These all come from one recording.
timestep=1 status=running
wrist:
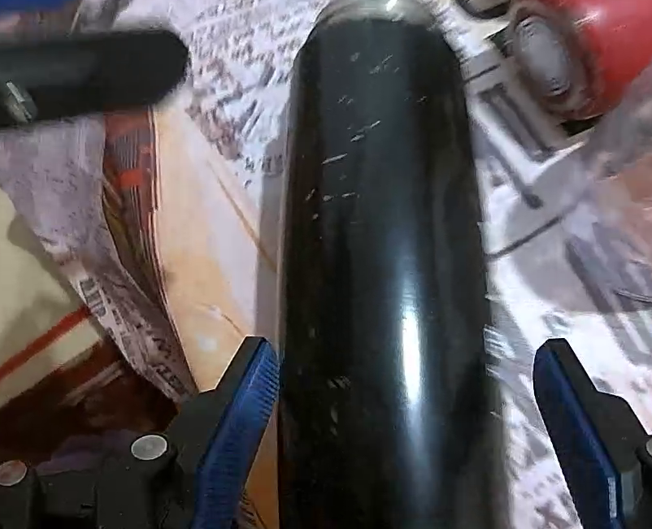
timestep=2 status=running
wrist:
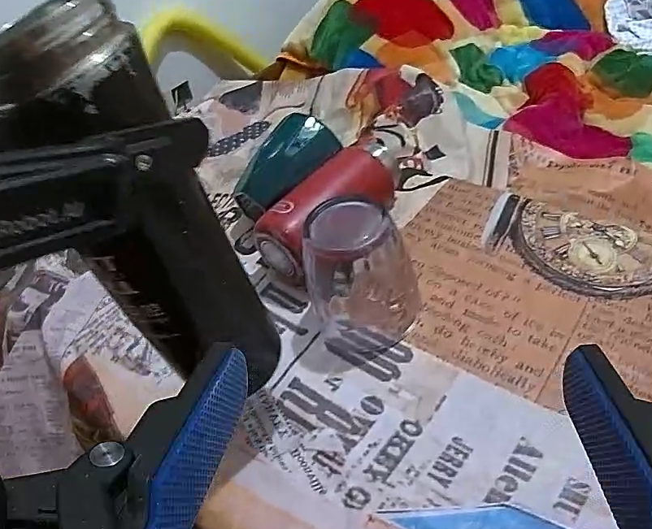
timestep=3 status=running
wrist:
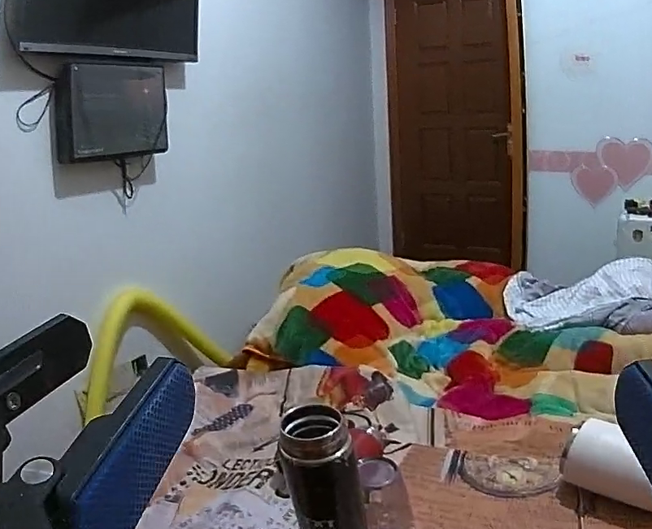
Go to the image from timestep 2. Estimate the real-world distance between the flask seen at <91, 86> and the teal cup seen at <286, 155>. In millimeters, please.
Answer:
The segment joining the flask seen at <91, 86> and the teal cup seen at <286, 155> has a length of 270mm.
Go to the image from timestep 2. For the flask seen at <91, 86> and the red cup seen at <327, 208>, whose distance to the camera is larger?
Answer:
Of the pair the flask seen at <91, 86> and the red cup seen at <327, 208>, the one farther out is the red cup.
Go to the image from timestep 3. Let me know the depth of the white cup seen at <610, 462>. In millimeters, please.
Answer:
The white cup seen at <610, 462> appears at a camera distance of 445mm.
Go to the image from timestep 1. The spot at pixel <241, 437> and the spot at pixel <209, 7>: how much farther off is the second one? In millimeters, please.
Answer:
The spot at pixel <209, 7> sits deeper in the scene than the spot at pixel <241, 437>, by 179mm.
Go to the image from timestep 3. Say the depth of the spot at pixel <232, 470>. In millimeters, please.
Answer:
As far as I can tell, the spot at pixel <232, 470> is 695mm from the camera.
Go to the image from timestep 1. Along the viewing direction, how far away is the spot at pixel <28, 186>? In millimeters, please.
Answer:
Looking through the camera, the spot at pixel <28, 186> is about 345mm away.
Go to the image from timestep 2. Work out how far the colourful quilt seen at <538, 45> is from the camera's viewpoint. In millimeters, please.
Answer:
The colourful quilt seen at <538, 45> appears at a camera distance of 765mm.
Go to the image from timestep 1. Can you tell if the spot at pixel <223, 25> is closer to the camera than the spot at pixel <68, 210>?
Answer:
Yes
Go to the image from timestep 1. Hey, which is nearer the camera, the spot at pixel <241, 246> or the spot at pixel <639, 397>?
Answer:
Comparing the spot at pixel <241, 246> with the spot at pixel <639, 397>, the nearer to the camera is the spot at pixel <639, 397>.
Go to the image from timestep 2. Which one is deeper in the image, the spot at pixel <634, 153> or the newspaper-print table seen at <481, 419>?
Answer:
In terms of distance to the camera, between the newspaper-print table seen at <481, 419> and the spot at pixel <634, 153> the larger belongs to the spot at pixel <634, 153>.
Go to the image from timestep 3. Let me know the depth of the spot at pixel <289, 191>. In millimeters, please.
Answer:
Seen from the camera, the spot at pixel <289, 191> lies at a depth of 2389mm.
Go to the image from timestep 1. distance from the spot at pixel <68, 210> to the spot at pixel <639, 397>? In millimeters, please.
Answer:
The actual distance between the spot at pixel <68, 210> and the spot at pixel <639, 397> is close to 371mm.
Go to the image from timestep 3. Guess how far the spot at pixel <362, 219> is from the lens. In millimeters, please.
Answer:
Measured from the camera, the spot at pixel <362, 219> is 3121mm away.
